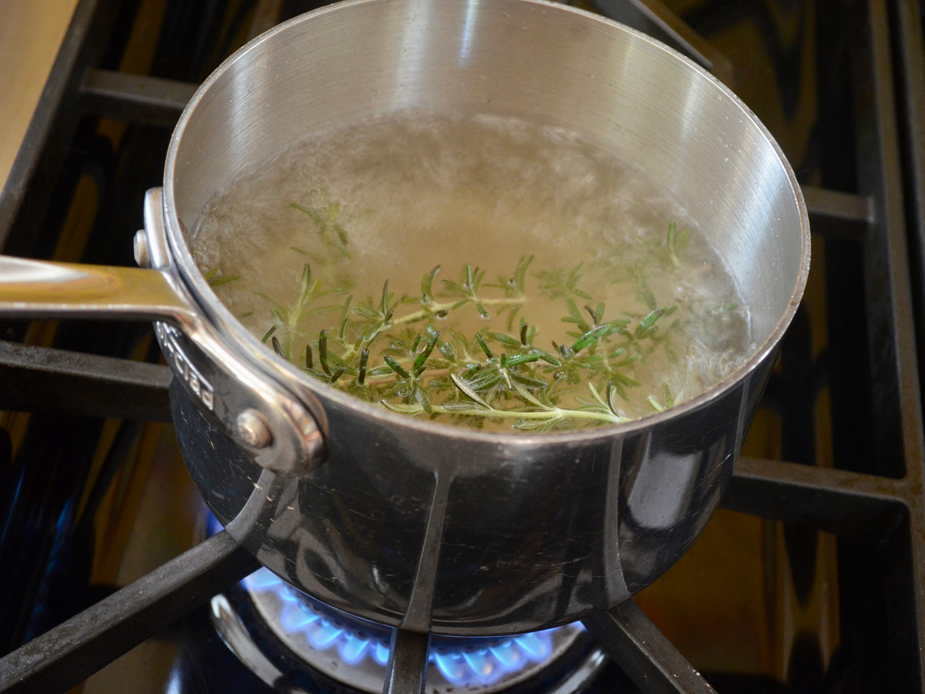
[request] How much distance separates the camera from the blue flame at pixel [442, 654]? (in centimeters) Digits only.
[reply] 35.0
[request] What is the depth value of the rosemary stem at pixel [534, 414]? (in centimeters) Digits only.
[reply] 30.1
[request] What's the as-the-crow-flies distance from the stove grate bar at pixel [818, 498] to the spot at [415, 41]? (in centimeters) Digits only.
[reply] 16.1
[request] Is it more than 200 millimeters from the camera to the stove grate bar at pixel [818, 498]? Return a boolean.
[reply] True
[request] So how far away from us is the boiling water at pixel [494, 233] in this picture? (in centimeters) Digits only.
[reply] 36.9
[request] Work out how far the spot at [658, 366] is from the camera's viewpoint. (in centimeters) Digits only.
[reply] 33.6
